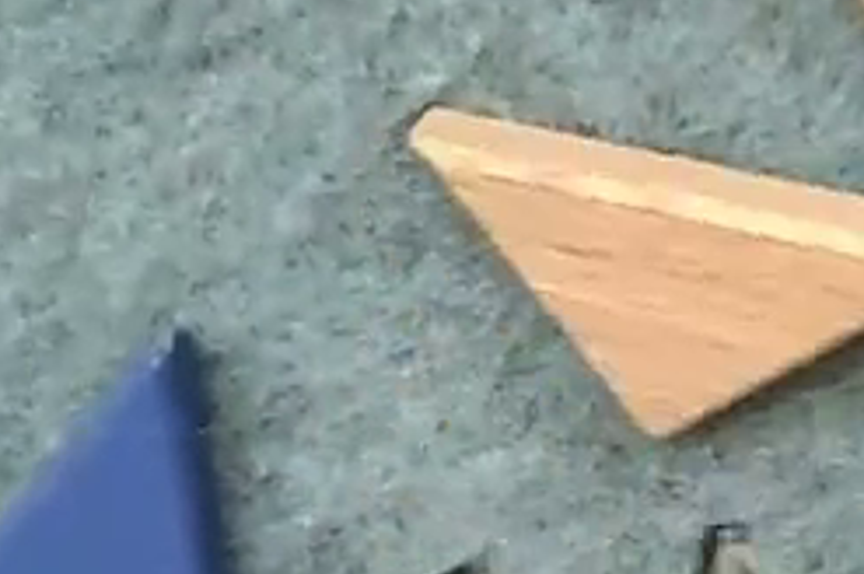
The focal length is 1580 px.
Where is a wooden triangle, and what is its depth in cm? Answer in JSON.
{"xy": [697, 267], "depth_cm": 13.2}
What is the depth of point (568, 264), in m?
0.14
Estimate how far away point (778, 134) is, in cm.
13.8
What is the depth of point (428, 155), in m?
0.14
